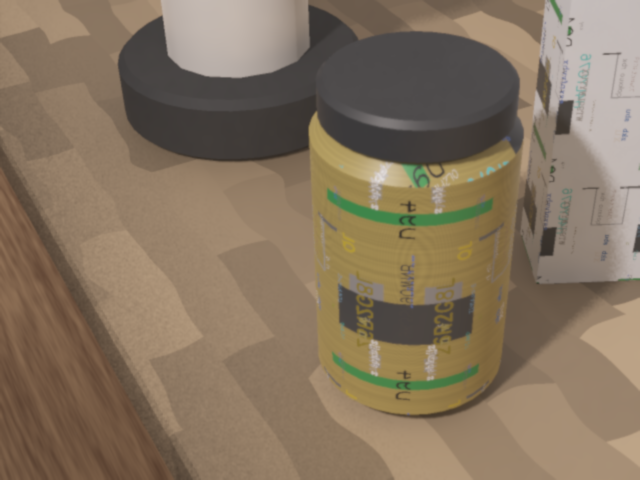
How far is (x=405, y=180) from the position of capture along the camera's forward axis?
30.3 centimetres

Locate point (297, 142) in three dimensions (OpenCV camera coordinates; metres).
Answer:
(-0.011, -0.049, 0.507)

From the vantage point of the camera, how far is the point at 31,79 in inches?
23.09

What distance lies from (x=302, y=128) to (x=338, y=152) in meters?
0.193

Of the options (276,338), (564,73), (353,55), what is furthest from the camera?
(276,338)

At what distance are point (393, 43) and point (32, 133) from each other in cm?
26.9

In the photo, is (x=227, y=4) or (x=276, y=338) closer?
(x=276, y=338)

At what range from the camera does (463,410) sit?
36.9cm

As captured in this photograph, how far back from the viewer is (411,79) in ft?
1.030

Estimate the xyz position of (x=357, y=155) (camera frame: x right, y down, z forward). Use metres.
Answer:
(0.011, -0.026, 0.309)

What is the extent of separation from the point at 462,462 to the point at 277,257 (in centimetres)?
13.6

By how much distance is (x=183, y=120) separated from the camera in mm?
496

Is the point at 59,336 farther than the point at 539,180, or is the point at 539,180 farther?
the point at 59,336

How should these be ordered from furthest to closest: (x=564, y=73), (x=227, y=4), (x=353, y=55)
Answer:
(x=227, y=4), (x=564, y=73), (x=353, y=55)

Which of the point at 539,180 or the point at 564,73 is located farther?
the point at 539,180

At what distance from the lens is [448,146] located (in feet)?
0.976

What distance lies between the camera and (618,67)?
0.364 m

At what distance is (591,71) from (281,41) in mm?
186

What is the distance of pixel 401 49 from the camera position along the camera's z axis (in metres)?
0.331

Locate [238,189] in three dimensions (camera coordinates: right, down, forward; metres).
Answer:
(-0.039, -0.024, 0.488)

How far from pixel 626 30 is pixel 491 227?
9.4 cm

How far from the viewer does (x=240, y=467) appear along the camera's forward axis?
0.350 metres

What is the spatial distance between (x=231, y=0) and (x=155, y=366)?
0.187m
